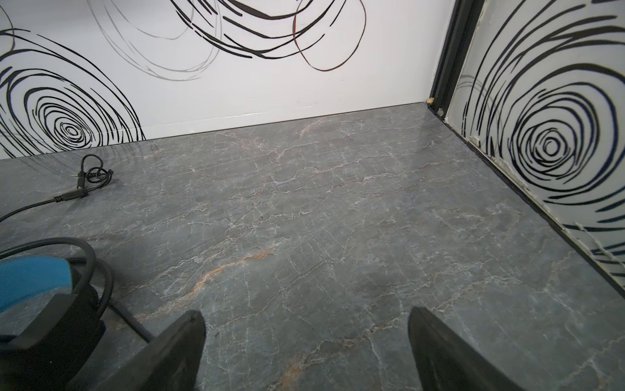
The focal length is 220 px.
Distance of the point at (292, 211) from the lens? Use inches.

10.2 in from the camera.

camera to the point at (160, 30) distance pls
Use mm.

That's 363 mm.

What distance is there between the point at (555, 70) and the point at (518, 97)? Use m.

Close to 0.047 m.

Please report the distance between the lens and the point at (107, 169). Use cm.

Looks like 37.0 cm.

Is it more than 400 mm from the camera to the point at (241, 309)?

No

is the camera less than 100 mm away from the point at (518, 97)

No

